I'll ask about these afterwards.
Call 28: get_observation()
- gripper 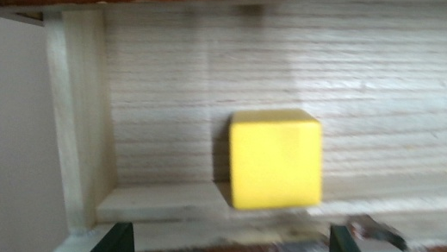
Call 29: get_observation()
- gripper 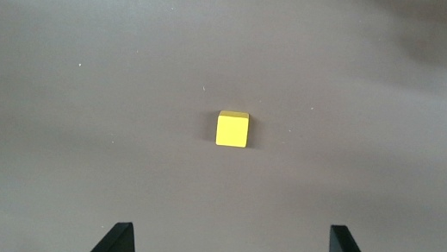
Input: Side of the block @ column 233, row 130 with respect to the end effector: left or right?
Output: It's left for the block @ column 233, row 130.
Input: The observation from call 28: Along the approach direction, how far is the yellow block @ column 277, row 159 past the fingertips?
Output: Something like 1.8cm.
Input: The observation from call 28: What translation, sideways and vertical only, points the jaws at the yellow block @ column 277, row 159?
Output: Go 2.2cm to the right and 3.3cm up.
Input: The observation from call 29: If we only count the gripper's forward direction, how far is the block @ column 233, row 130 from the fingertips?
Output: The block @ column 233, row 130 is 39.0cm ahead.
